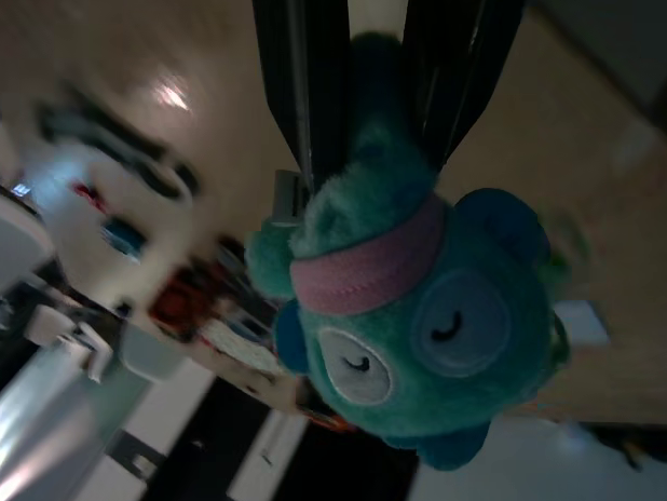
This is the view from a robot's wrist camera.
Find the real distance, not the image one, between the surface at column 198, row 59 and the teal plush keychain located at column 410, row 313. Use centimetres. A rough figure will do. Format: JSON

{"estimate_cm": 27}

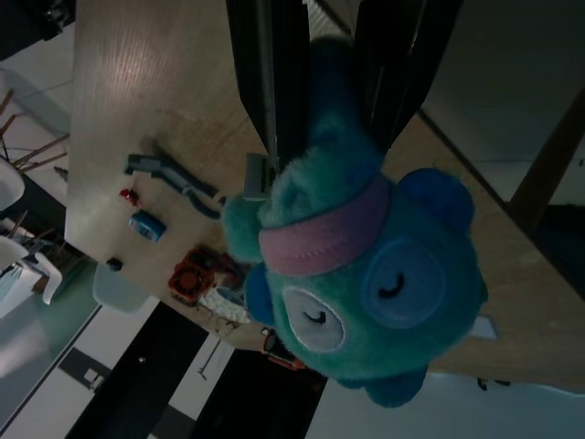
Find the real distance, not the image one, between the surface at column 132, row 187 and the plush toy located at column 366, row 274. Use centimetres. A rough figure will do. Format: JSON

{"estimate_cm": 56}

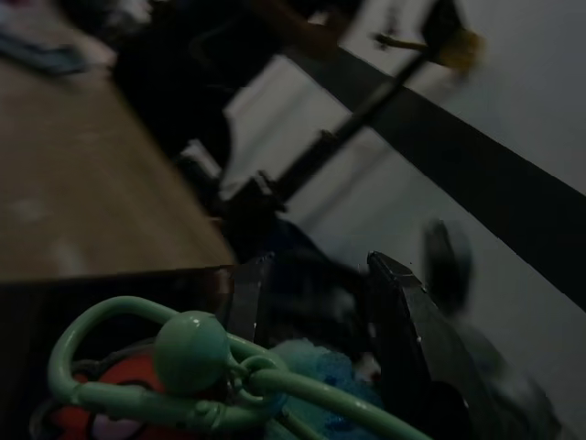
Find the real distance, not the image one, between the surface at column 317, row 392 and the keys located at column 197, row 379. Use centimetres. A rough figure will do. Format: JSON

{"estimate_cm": 2}

